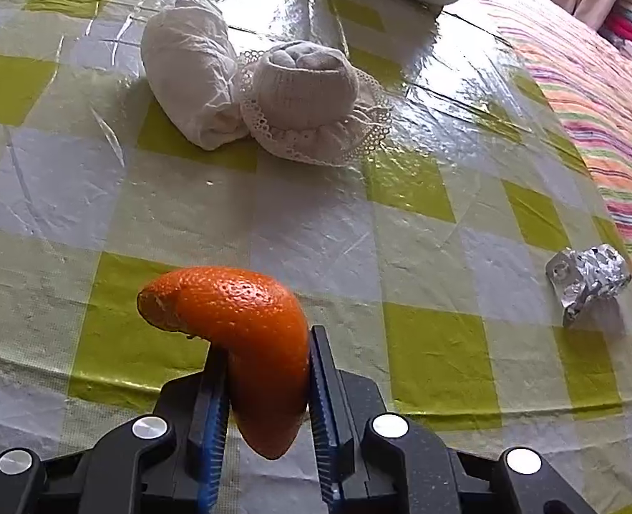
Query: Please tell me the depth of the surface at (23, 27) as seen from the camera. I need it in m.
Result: 0.198
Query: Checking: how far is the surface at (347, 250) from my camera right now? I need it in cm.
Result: 19.3
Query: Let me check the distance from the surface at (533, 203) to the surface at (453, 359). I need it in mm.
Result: 163
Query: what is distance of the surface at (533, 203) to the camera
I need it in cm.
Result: 28.7
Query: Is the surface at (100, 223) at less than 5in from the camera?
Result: no
